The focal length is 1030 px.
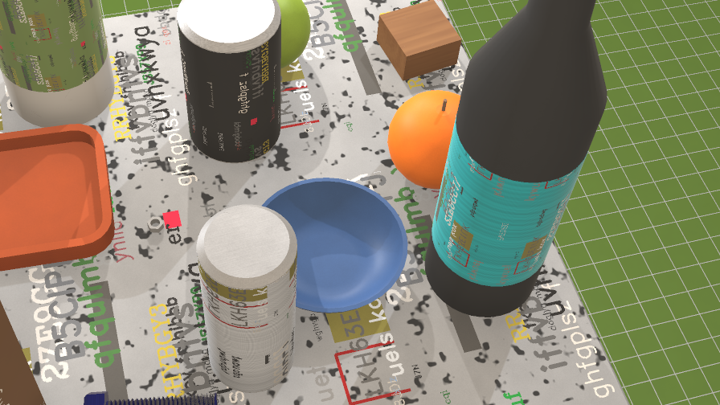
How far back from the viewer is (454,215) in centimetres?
61.4

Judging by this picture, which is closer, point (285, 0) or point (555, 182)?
point (555, 182)

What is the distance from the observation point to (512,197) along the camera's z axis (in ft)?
1.87

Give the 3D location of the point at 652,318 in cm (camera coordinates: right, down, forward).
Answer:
(46.9, 18.7, 166.1)

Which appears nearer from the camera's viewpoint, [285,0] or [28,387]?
[28,387]

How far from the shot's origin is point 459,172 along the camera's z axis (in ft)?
1.92

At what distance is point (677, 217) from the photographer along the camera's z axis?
178.1 cm

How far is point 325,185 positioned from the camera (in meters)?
0.70

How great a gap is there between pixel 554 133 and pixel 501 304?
0.570ft

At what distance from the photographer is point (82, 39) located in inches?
27.28

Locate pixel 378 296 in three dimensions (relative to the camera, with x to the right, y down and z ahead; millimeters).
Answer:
(11, 59, 654)

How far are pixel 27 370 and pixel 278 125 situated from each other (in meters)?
0.26

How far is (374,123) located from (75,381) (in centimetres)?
28.4

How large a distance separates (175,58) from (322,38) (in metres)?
0.12

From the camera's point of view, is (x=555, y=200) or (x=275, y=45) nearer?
(x=555, y=200)

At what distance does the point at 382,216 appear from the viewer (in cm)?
69.8

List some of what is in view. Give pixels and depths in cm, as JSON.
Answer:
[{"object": "block", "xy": [418, 39], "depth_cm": 78.4}, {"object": "nut", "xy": [155, 221], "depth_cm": 70.4}, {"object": "can", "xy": [231, 75], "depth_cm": 66.0}, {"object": "bowl", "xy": [341, 243], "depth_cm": 70.2}]

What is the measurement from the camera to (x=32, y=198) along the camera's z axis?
70.7cm
